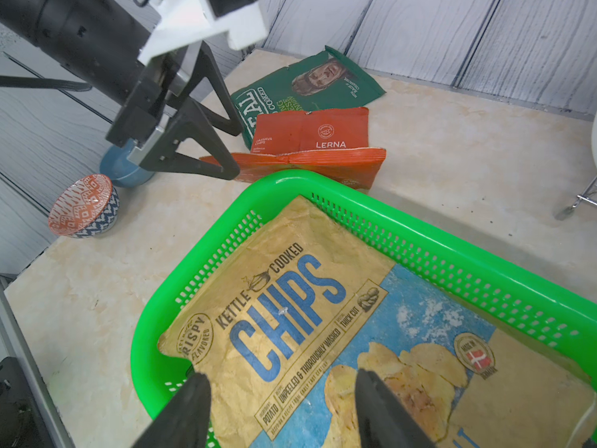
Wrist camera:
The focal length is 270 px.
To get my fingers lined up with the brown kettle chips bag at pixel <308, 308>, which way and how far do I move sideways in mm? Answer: right 21
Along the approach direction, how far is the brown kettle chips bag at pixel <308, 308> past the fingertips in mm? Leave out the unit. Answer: 119
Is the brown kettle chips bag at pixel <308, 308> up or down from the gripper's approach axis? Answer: down
